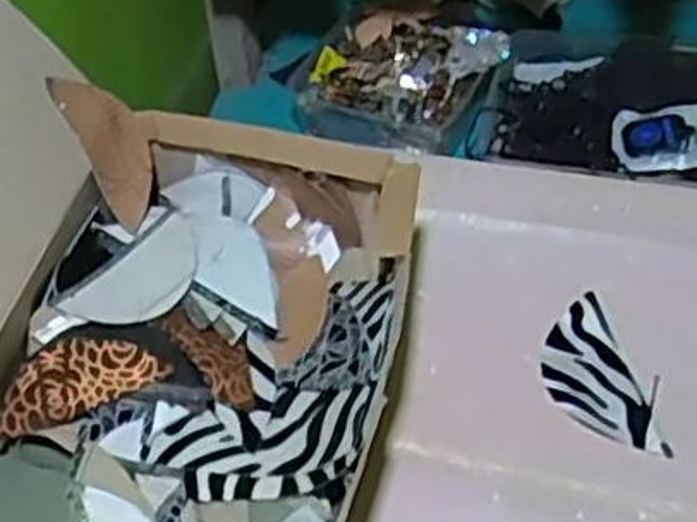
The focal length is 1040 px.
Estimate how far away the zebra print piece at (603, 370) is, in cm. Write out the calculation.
Endpoints: (561, 315), (669, 459)
Actual size ≈ 10.9 cm
Size in pixels = sqrt((669 - 561)^2 + (459 - 315)^2) = 180 px
Depth = focal length * actual size / size in pixels = 1040 * 10.9 / 180 = 63.0 cm
